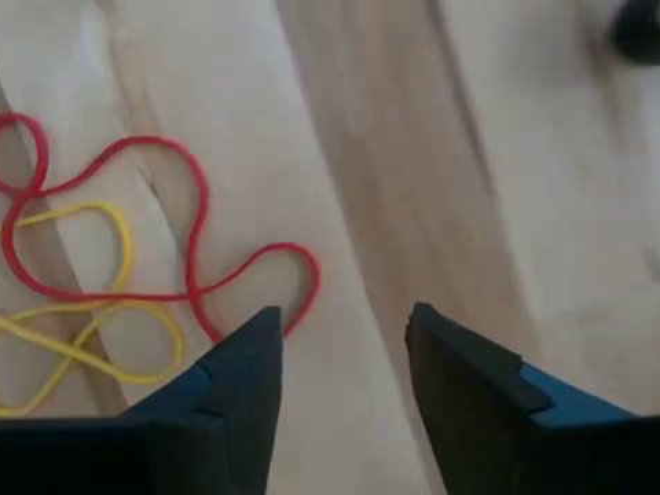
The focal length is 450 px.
Query: Looking at this photo, what's the depth of point (633, 366) (m)?
Result: Roughly 0.136 meters.
Query: Quick one: depth of point (112, 230) (m)?
Result: About 0.135 meters.
Query: Tell me the distance between the camera and point (99, 186). Report lengths in m.
Result: Roughly 0.134 meters.
Query: How far away from the viewer does point (410, 461) sit (m)?
Result: I'd say 0.143 meters.
Query: distance from camera to point (355, 213) (m)?
Result: Roughly 0.132 meters from the viewpoint.
Query: how far away is point (652, 219) from the camera in this shot
Report lengths in m.
Result: 0.129 meters.
